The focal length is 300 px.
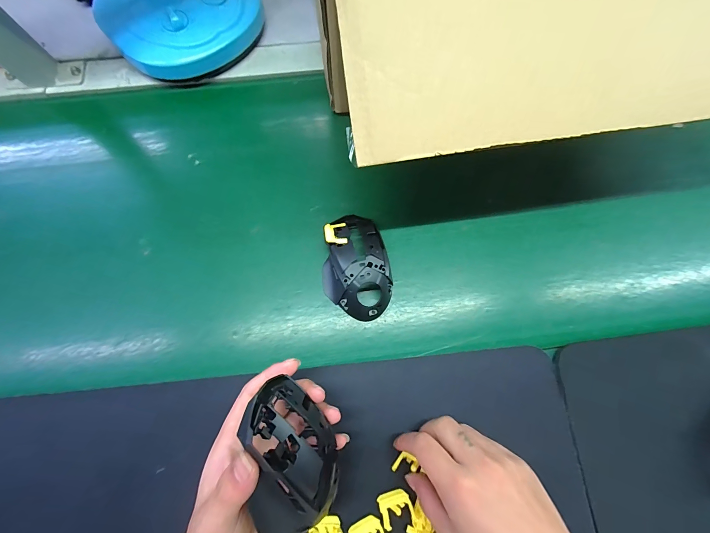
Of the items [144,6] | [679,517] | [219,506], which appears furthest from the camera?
[144,6]

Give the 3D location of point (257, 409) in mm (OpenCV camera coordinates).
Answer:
(-63, 93, 196)

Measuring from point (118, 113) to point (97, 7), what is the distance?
0.14 m

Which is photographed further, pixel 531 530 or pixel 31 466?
pixel 31 466

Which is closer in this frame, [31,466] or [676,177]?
[31,466]

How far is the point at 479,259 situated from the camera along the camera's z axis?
0.35m

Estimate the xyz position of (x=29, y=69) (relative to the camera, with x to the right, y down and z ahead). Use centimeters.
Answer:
(-43.4, -26.3, 40.4)

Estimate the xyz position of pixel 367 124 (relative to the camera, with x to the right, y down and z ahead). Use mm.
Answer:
(10, -106, 226)

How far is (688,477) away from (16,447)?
0.64 m

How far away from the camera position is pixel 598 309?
0.33 meters

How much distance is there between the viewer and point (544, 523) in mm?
196

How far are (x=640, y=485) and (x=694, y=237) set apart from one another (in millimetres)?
297

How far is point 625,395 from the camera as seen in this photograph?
303 millimetres

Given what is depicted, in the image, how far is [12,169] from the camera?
1.249 feet

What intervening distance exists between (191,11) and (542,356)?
0.58m

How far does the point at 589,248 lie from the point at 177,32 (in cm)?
57.0

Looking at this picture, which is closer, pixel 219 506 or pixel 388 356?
pixel 219 506

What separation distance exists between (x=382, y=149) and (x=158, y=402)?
327 millimetres

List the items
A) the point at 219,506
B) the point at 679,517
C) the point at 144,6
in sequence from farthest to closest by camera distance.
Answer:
the point at 144,6 > the point at 679,517 > the point at 219,506

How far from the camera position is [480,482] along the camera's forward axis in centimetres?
20.6

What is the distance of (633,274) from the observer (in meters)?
0.35

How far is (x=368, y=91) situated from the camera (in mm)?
219

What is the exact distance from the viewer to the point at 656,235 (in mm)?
369
